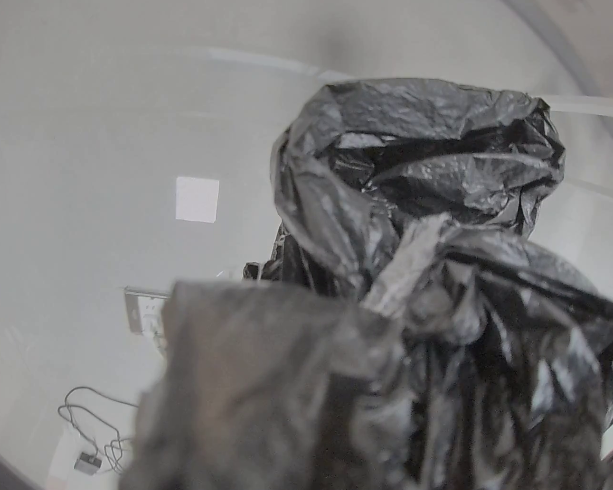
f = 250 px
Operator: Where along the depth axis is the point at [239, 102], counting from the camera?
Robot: 0.33 m
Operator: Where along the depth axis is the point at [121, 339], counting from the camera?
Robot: 0.43 m
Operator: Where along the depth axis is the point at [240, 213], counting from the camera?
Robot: 0.40 m
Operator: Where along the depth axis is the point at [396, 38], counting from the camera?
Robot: 0.33 m
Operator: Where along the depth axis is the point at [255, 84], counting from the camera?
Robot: 0.32 m
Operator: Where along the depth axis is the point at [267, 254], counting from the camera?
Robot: 0.44 m
